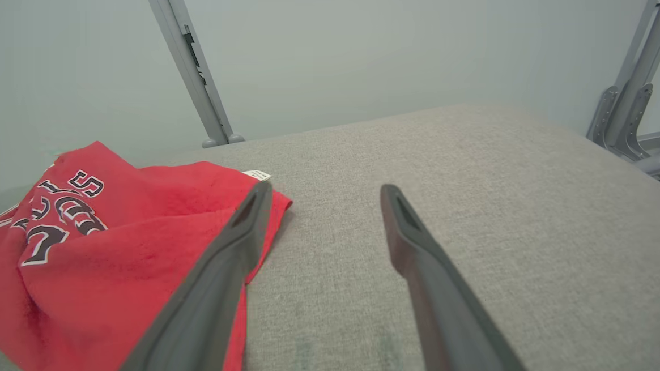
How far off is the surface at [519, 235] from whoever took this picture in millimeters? 204mm.
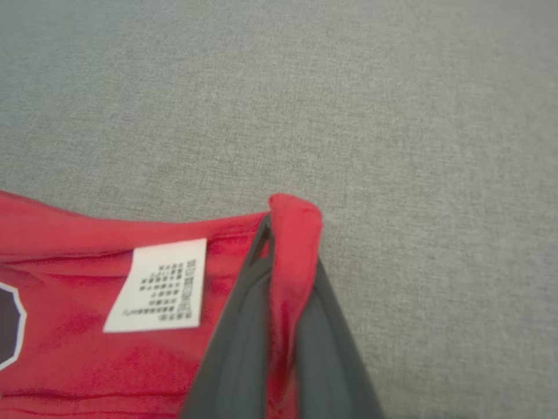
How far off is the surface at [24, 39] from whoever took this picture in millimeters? 230mm.
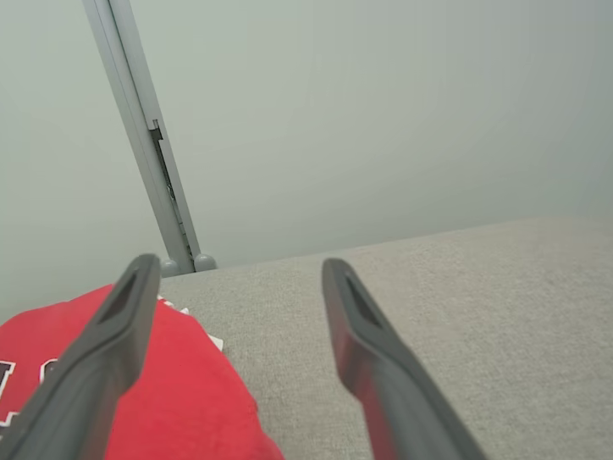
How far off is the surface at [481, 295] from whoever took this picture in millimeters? 346mm.
